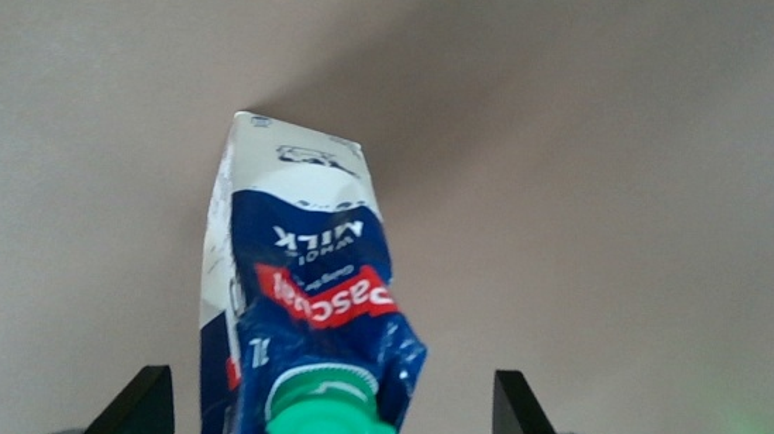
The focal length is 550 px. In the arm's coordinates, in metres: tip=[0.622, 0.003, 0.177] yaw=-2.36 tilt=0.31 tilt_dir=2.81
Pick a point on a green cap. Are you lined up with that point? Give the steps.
Green cap: at (324, 426)
Where the gripper would land: (338, 383)
Gap right in the picture ≈ -0.005 m
Gap up in the picture ≈ -0.002 m
Picture right, in the arm's axes = (cos(yaw), sin(yaw)) = (cos(-2.36), sin(-2.36)) = (-0.710, -0.704)
Picture up, in the arm's axes = (-sin(yaw), cos(yaw)) = (0.704, -0.710)
Move = gap right × picture right + gap up × picture up = -0.005 × (-0.710, -0.704) + (-0.002) × (0.704, -0.710) = (0.002, 0.005) m
Target = tip + move = (0.622, 0.003) + (0.002, 0.005) = (0.624, 0.008) m
Length of the move = √(0.002² + 0.005²) = 0.005 m
Lined up (within 0.02 m)? 0.005 < 0.02, so yes
